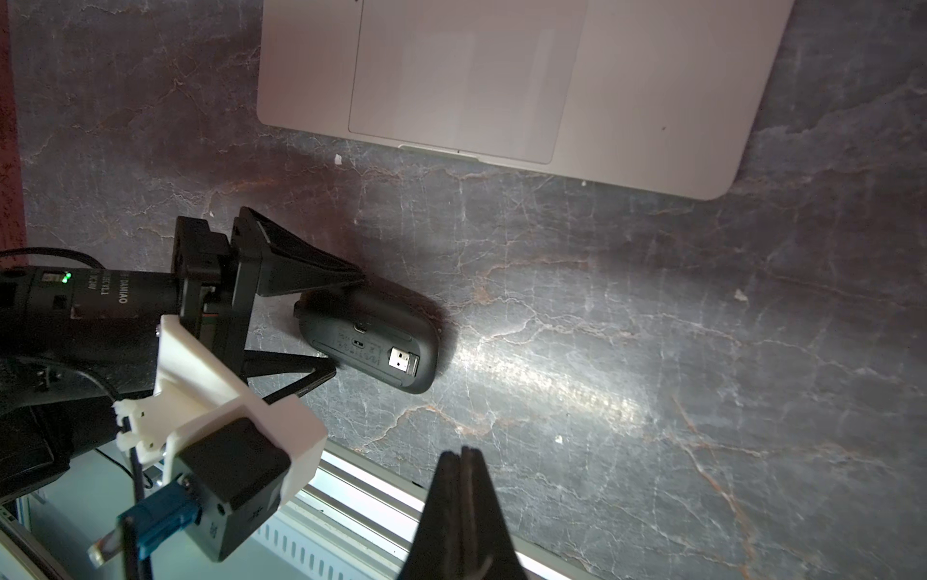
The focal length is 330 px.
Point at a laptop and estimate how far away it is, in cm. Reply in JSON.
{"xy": [610, 91], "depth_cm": 16.6}
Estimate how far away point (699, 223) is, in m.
0.168
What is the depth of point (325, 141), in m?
0.239
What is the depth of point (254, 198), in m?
0.270
